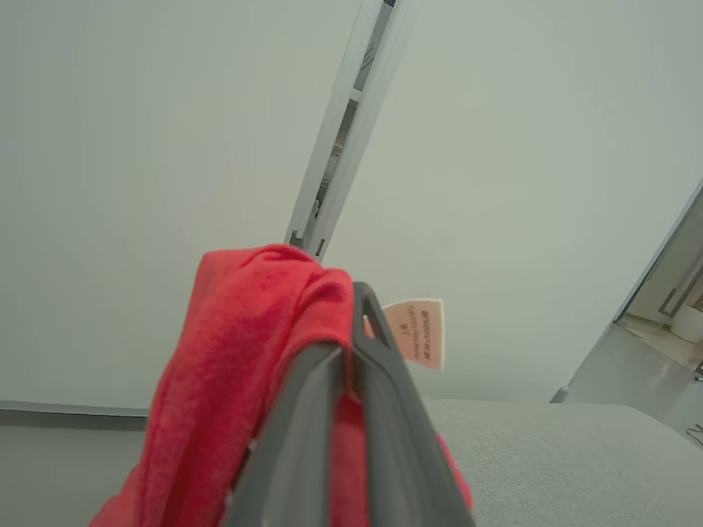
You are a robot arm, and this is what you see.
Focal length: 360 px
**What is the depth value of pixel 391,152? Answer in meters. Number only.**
0.643

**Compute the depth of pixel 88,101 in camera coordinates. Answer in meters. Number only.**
0.456

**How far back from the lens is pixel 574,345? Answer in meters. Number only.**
1.074

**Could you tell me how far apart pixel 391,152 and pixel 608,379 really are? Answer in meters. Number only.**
2.450

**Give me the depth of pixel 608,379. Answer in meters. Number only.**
2.289

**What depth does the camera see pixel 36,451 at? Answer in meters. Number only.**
0.579

